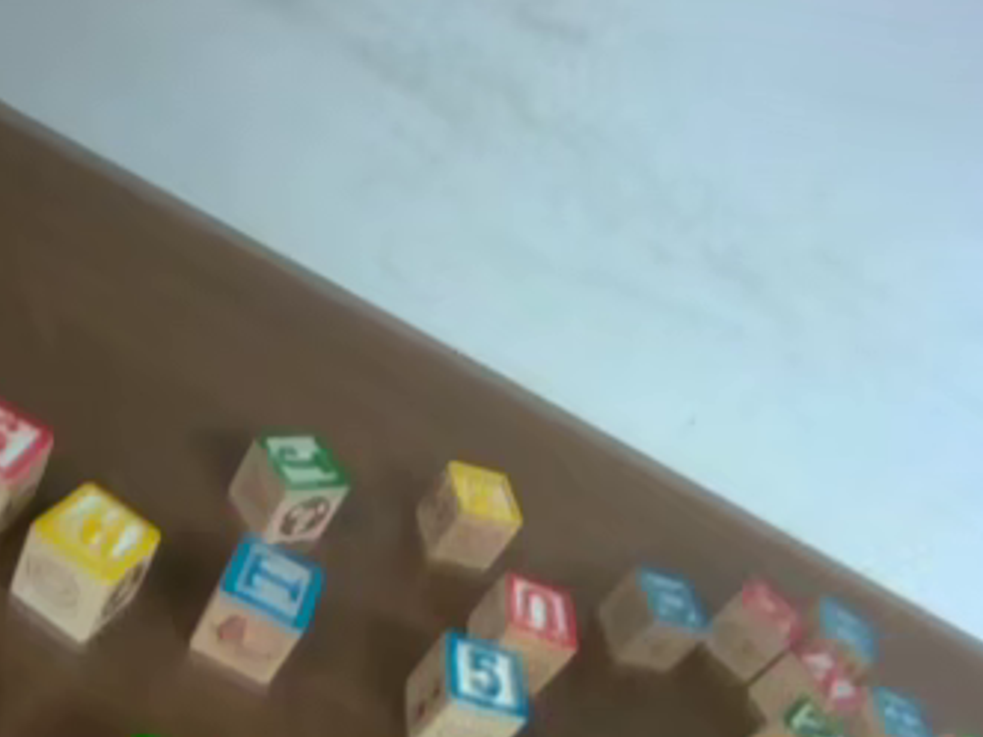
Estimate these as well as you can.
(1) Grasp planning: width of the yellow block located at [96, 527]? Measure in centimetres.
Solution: 3.0 cm.
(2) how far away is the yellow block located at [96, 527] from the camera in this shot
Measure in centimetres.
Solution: 29.9 cm.
